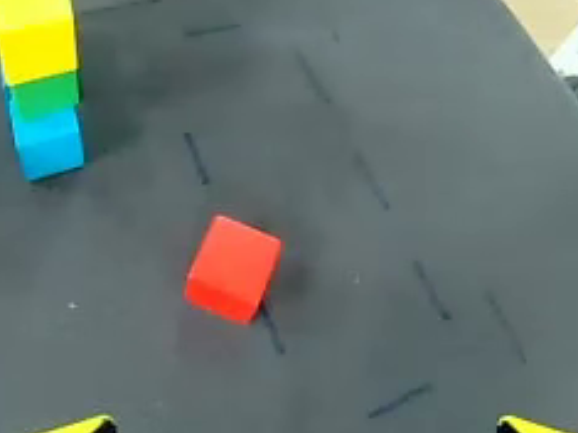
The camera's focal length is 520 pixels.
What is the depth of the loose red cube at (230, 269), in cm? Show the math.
Actual size ~ 3.2 cm
Endpoints: (194, 255), (270, 285)
Apparent size = sqrt((270 - 194)**2 + (285 - 255)**2) = 82 px
Depth = focal length * actual size / apparent size = 520 * 3.2 / 82 = 20.3 cm
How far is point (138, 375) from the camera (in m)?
0.202
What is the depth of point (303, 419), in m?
0.214
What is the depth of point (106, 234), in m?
0.222
